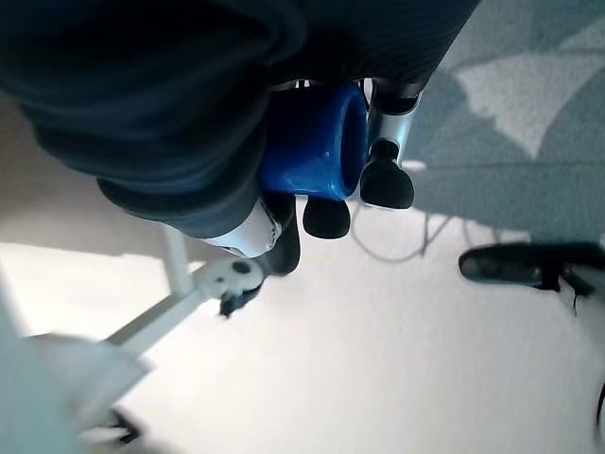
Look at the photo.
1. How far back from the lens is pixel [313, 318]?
64.5 cm
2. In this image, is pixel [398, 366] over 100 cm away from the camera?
No
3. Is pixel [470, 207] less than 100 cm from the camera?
Yes
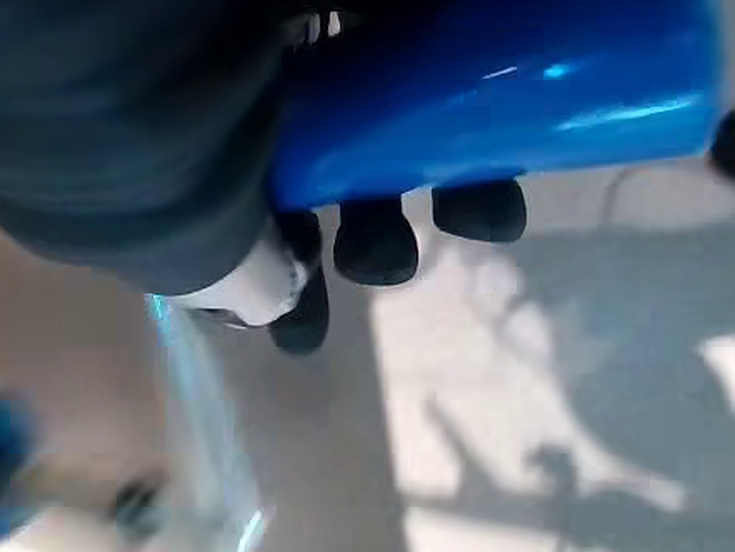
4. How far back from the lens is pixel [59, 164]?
5.8 cm
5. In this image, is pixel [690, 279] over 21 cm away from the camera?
Yes
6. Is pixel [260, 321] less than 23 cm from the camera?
Yes
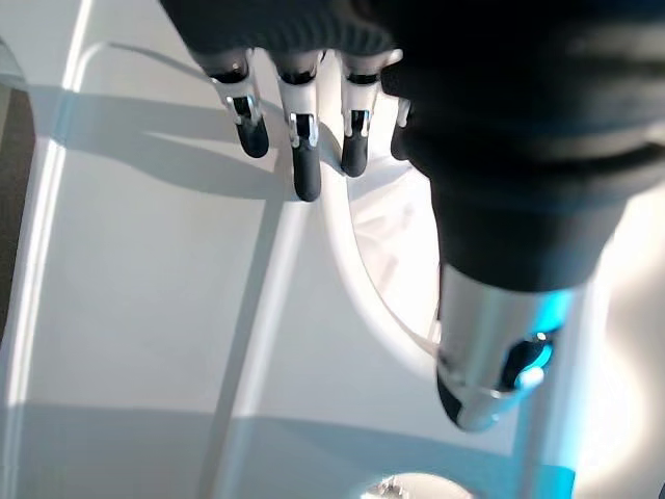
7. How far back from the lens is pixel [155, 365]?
22.6 cm
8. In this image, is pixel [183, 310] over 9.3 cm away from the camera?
Yes
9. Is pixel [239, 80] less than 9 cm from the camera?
No
